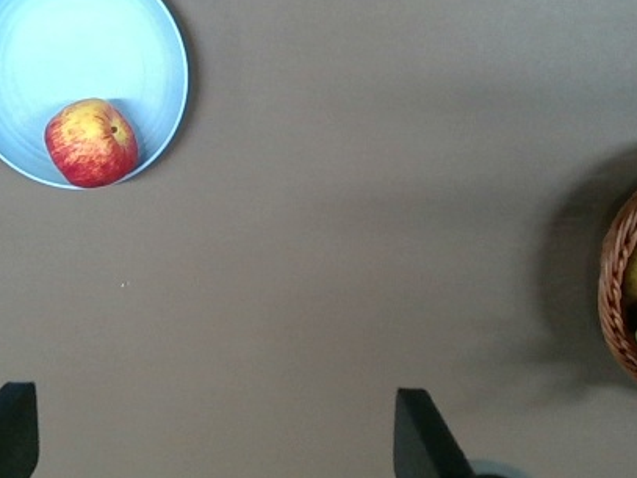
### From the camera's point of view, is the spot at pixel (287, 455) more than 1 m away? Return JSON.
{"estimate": false}

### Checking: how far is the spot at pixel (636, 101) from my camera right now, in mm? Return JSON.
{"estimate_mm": 556}

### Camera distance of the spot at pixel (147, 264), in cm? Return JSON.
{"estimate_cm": 57.0}

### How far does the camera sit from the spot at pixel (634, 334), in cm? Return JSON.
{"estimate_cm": 56.5}

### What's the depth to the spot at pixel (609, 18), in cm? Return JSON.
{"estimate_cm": 53.3}

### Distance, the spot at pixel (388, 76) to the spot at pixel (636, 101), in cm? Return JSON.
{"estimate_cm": 22.0}

